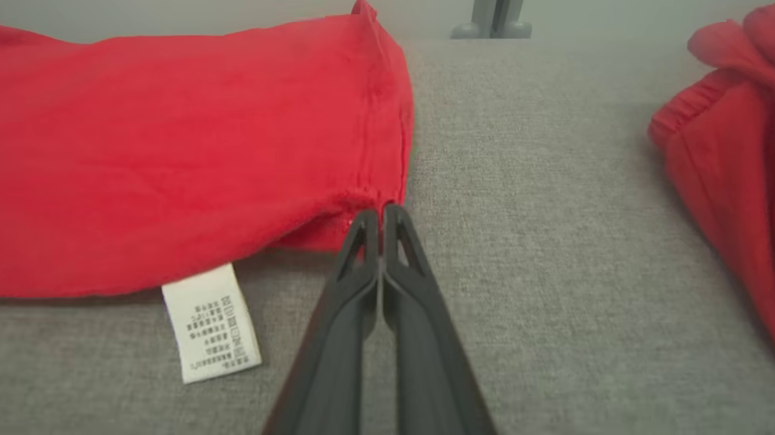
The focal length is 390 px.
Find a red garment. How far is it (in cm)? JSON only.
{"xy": [95, 167], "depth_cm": 17.5}
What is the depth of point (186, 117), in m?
0.198
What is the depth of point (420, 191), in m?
0.176
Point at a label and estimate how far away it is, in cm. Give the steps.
Position in the image: (206, 304)
Opposite edges: (198, 275), (223, 374)
Size in the image = √((223 - 198)² + (374 - 275)²) = 102 px
Real size ≈ 3.3 cm
Distance = focal length · real size / size in the image = 390 · 3.3 / 102 = 12.6 cm
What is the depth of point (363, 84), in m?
0.210
